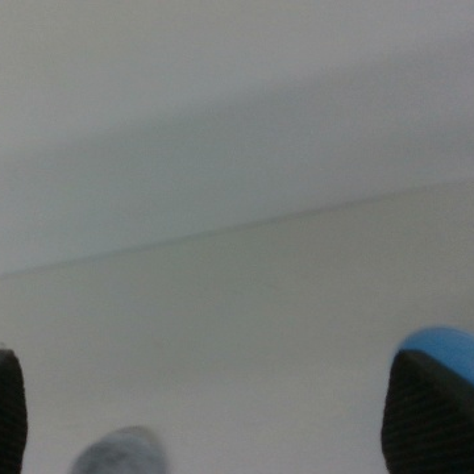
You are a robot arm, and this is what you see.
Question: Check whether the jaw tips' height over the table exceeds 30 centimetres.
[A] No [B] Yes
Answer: B

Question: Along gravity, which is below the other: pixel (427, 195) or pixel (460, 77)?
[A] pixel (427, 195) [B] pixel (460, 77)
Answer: A

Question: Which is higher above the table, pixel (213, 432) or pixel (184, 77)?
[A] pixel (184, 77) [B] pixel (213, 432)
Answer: A

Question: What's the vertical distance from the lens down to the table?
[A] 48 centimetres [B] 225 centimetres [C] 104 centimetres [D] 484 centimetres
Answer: A

